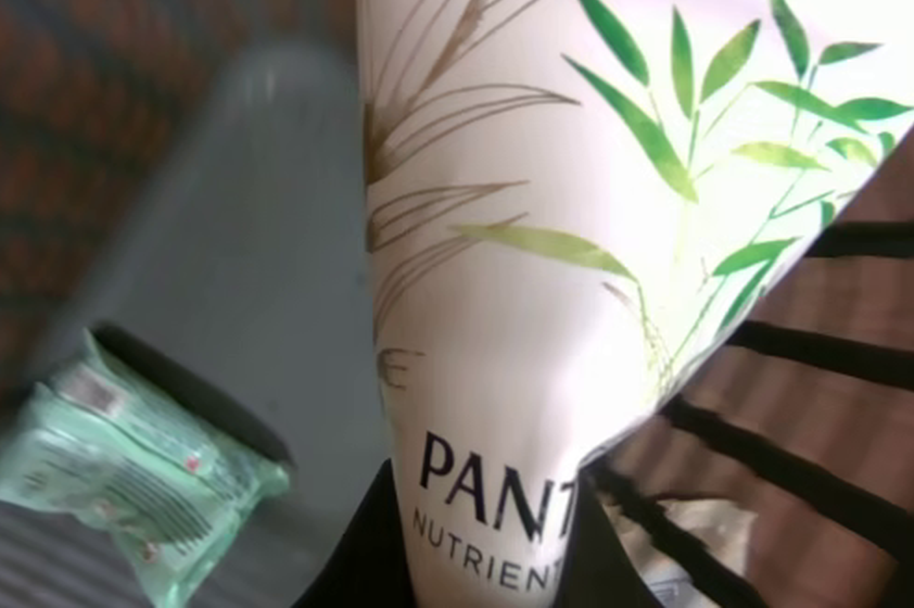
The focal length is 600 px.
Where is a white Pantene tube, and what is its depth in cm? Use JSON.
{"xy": [644, 99], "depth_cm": 6.9}
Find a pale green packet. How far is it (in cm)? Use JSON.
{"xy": [110, 458], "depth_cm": 29.3}
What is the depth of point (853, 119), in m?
0.078
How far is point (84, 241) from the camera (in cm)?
28.2
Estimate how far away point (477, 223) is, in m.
0.067
